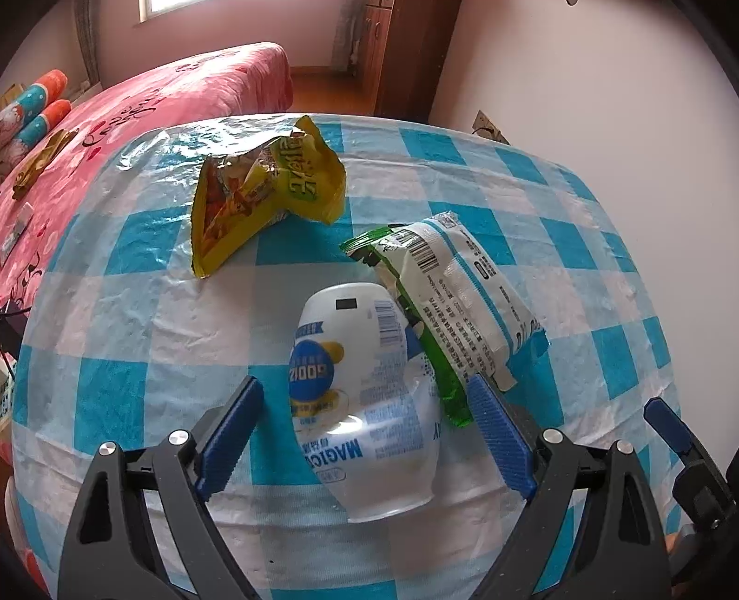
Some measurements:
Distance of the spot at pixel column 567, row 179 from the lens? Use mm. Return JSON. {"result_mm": 281}
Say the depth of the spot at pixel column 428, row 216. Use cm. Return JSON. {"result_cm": 18.7}
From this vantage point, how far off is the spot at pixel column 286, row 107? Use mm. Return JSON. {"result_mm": 1157}
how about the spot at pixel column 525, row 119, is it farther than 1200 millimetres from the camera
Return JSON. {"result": false}
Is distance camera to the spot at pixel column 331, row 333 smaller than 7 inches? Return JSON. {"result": true}
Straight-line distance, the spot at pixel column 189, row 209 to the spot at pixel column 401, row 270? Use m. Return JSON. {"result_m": 0.149}
